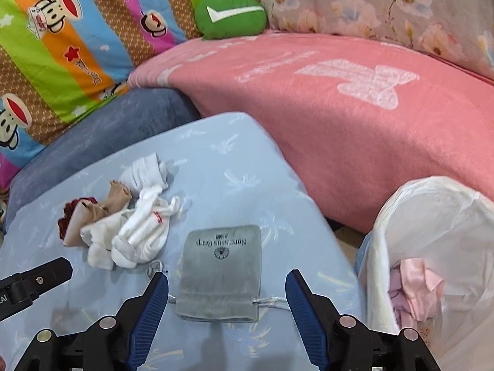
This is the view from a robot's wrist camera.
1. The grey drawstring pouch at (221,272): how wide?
Around 7.6 cm, I'd say.
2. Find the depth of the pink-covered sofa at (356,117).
It's 27.2 cm away.
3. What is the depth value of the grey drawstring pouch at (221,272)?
The camera is 20.7 cm from the grey drawstring pouch at (221,272).
